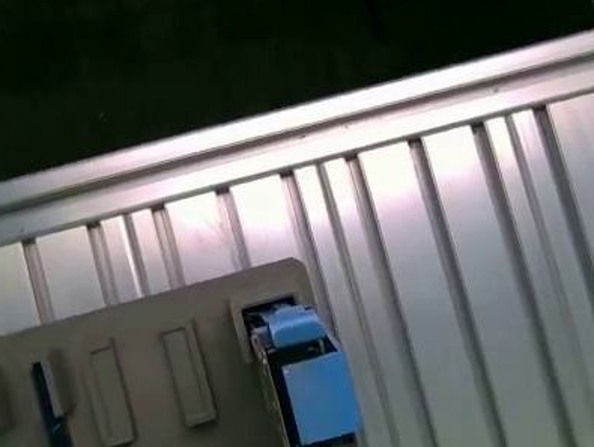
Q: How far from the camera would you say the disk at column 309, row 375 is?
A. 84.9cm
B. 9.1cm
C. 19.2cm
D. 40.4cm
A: C
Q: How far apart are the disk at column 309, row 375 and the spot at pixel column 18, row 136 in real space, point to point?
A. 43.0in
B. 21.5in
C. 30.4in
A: A
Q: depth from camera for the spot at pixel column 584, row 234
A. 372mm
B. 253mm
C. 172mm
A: A
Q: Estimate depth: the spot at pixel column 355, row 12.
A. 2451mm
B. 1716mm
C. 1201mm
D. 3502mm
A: C
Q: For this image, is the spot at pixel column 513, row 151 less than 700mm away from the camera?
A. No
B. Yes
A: B
